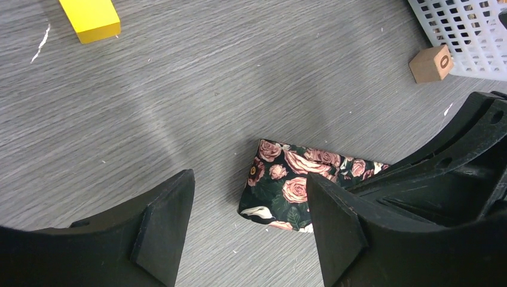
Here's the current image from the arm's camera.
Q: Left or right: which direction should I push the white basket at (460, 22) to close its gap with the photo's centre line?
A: Left
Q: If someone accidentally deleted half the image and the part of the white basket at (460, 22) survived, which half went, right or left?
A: Left
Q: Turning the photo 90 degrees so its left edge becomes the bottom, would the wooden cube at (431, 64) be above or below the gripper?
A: Above
